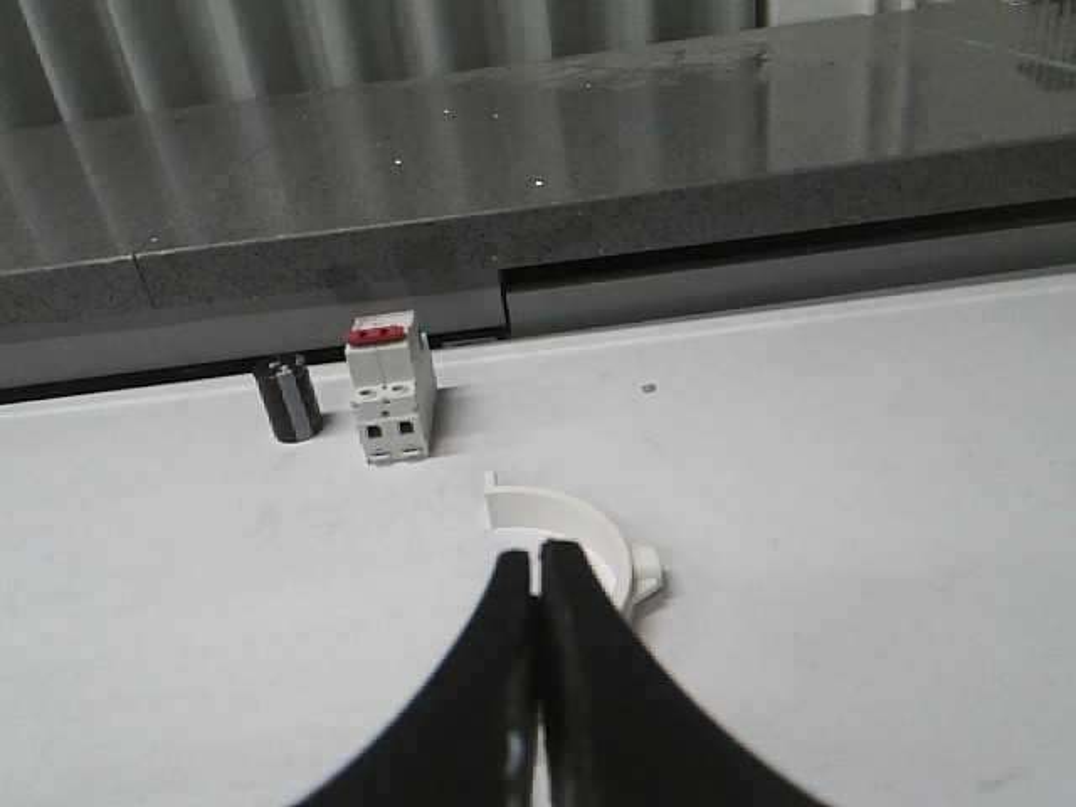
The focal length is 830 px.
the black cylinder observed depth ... 0.472 m
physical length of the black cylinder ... 0.051 m
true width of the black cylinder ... 0.028 m
